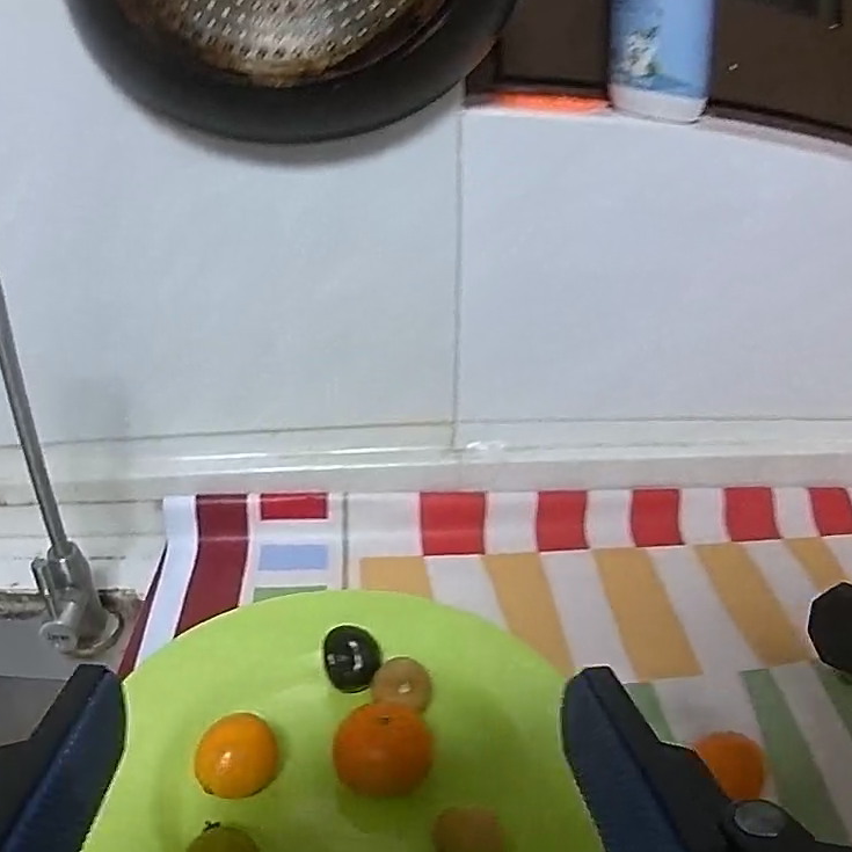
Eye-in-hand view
Is the large orange near (380, 745) more than 0.019 metres wide, edge to edge? Return JSON.
=> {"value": true}
For the dark round fruit near (354, 656) and the large orange near (380, 745), which is farther from the camera? Return JSON.
=> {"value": "dark round fruit"}
